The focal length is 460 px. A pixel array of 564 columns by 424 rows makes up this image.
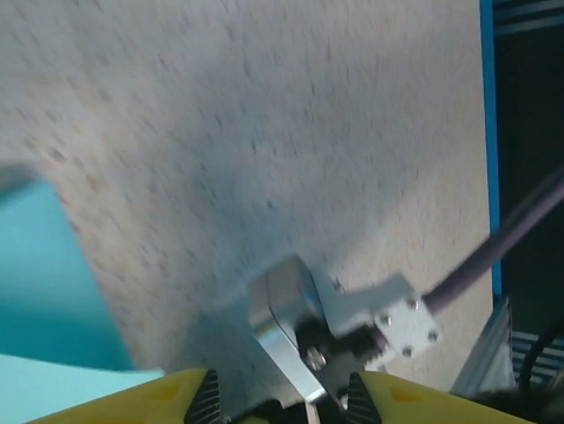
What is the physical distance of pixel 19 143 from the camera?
0.471 feet

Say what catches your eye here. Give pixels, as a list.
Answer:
- purple cable (516, 227)

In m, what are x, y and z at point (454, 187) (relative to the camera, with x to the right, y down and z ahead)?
(0.174, -0.025, 0.464)

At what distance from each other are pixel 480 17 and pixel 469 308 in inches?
12.93

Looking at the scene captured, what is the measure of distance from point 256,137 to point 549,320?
0.59m

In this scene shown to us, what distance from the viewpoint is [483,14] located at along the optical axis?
0.53 m

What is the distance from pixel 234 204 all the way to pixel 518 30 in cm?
49.0

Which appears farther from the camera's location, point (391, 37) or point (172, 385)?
point (391, 37)

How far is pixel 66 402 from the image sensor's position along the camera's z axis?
0.16 metres

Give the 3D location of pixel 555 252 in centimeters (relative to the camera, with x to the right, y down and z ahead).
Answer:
(35.9, 5.3, 60.1)

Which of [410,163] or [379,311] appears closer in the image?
[379,311]

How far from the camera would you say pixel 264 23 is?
0.23 meters

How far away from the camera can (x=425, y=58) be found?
1.285ft

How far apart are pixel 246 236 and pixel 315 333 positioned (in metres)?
0.09

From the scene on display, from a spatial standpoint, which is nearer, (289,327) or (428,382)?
(289,327)

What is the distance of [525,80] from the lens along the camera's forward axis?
55.7cm

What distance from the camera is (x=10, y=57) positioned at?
0.460 feet

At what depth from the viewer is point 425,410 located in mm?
70
